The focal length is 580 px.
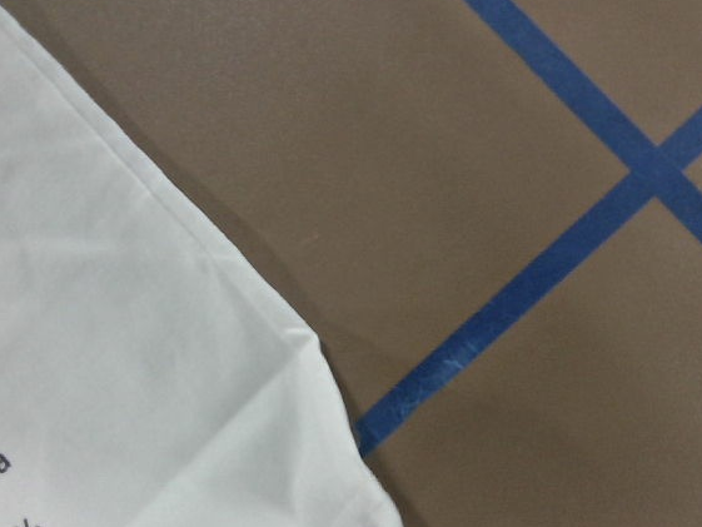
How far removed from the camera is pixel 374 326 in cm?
18.1

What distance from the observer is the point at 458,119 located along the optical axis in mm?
178

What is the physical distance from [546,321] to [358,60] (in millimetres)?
99

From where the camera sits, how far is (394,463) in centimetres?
18.1

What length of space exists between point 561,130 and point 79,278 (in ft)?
0.52

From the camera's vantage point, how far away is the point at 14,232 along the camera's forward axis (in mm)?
191

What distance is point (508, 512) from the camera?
17.7cm

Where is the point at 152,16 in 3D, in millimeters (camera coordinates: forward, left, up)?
(187, 65, 80)

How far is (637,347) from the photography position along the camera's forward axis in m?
0.17

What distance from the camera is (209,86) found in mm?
185

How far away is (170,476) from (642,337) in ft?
0.50

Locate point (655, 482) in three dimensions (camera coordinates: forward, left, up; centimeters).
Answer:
(17.3, -9.0, -6.5)

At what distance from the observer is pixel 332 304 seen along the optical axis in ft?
0.60

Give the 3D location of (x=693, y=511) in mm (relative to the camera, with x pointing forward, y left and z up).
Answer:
(173, -101, -73)

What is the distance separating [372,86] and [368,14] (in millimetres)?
23

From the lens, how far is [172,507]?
0.18m

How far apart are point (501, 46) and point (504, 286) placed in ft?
0.24

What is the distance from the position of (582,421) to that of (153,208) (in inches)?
5.86
